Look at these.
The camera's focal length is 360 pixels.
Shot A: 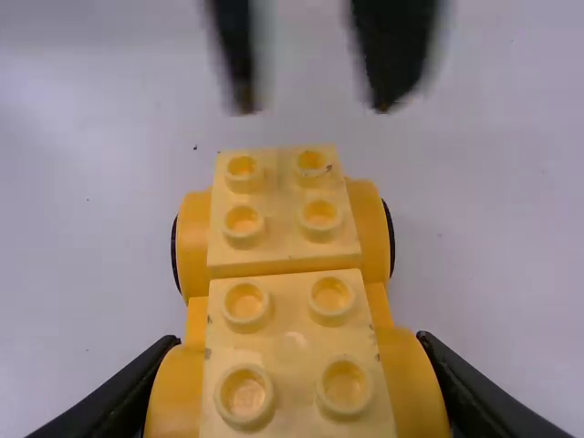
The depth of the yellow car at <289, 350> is 6.3 cm.
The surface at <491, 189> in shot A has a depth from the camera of 13.9 cm.
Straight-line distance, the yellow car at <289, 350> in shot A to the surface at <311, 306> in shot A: 0.9 cm.
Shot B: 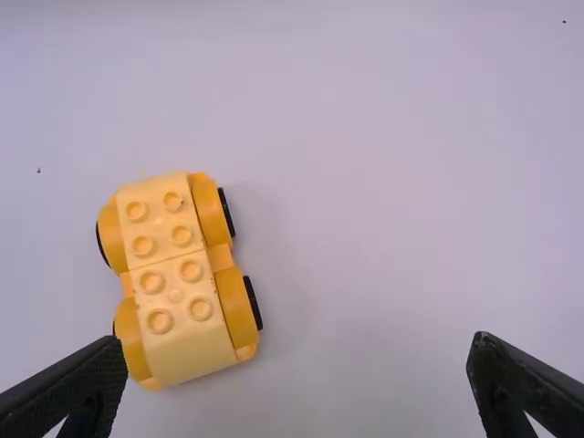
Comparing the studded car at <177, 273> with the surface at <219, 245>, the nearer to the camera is the studded car at <177, 273>.
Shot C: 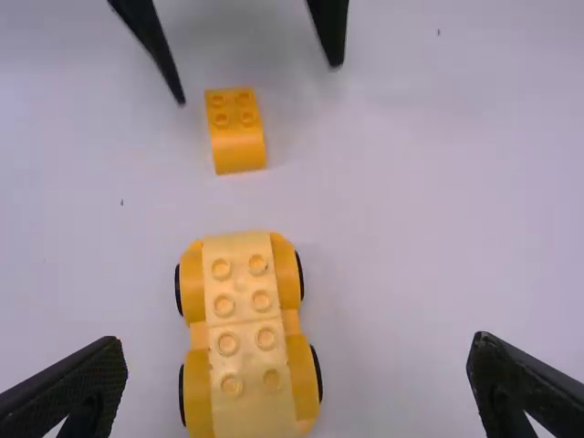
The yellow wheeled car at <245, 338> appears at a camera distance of 14.7 cm.
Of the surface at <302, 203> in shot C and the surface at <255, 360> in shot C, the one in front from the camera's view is the surface at <255, 360> in shot C.
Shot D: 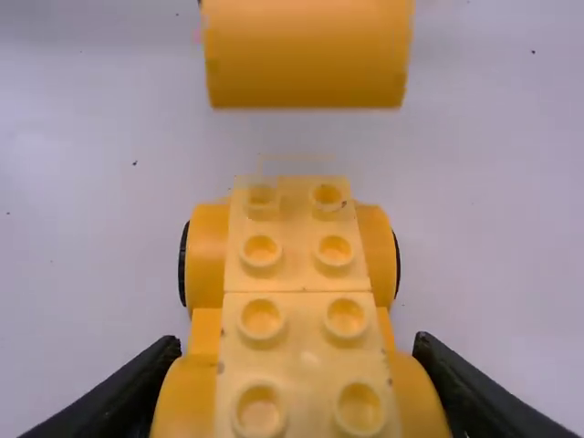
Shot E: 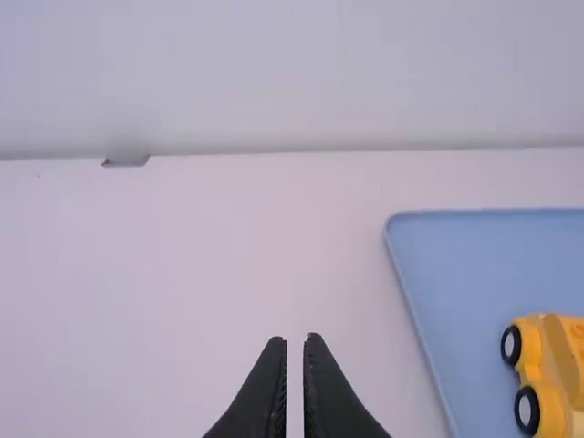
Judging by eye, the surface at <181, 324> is 30.2 cm from the camera.
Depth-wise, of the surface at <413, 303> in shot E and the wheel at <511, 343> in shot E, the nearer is the wheel at <511, 343> in shot E.
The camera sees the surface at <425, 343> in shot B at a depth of 18.3 cm.
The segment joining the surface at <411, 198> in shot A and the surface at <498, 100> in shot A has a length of 8.3 cm.
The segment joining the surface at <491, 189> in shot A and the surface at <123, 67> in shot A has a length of 20.8 cm.
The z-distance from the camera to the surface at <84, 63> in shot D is 20.9 cm.
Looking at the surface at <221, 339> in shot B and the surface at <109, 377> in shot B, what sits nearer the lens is the surface at <109, 377> in shot B.
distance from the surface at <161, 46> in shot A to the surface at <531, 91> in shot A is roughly 21.4 cm
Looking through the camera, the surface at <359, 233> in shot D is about 8.7 cm away.
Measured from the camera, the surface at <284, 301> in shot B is 18.4 cm away.
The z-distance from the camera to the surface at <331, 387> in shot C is 17.9 cm.
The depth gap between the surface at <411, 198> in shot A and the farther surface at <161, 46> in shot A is 8.8 cm.
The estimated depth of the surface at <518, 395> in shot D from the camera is 10.3 cm.
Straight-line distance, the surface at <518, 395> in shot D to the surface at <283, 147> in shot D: 13.0 cm.
